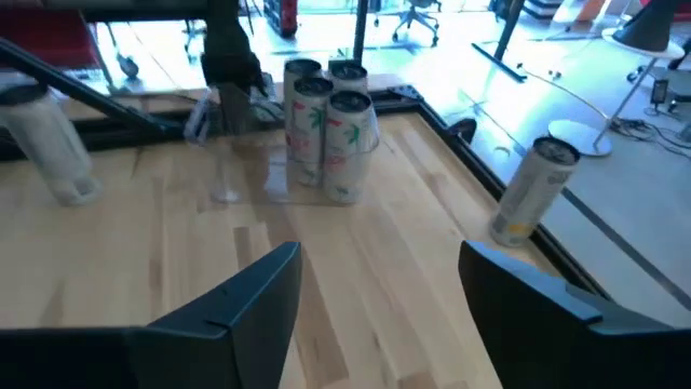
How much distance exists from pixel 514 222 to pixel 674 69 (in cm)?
382.5

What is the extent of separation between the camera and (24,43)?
5.508 ft

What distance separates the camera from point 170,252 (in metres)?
0.441

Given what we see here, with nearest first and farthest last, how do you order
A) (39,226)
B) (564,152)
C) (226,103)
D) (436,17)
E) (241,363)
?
(241,363) < (564,152) < (39,226) < (226,103) < (436,17)

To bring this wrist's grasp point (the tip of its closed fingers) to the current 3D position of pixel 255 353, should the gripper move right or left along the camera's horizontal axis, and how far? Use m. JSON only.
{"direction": "left", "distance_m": 0.030}

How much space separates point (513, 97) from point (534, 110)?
0.643 feet

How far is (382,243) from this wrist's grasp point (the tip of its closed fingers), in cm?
37.9

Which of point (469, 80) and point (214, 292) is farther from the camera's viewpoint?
point (469, 80)

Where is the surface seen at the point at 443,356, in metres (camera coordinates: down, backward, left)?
(0.176, -0.381, -0.099)

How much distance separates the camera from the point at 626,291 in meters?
1.488

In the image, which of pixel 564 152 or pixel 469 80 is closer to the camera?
pixel 564 152

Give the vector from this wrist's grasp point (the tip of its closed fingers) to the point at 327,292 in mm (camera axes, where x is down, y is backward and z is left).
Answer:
(99, -313, 40)

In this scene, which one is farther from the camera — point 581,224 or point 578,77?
point 578,77

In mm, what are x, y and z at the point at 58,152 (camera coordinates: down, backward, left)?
(-50, -421, 356)

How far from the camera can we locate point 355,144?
0.451m

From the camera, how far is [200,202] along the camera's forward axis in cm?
50.6

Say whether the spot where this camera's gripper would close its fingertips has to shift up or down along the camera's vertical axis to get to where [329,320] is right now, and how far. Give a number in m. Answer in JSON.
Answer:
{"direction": "down", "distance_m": 0.124}

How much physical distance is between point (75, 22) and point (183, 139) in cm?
175.6

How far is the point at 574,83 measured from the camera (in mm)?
2918

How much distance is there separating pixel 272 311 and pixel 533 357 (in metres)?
0.056

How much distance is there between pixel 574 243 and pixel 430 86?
151.2 centimetres

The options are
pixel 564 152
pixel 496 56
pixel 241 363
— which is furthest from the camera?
pixel 496 56

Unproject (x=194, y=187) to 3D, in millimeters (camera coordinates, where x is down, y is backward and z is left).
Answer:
(-11, -526, 237)

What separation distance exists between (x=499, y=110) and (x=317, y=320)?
8.073 feet

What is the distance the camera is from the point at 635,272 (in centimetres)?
156.5

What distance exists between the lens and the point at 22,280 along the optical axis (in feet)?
1.297

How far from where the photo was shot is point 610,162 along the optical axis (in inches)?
85.95
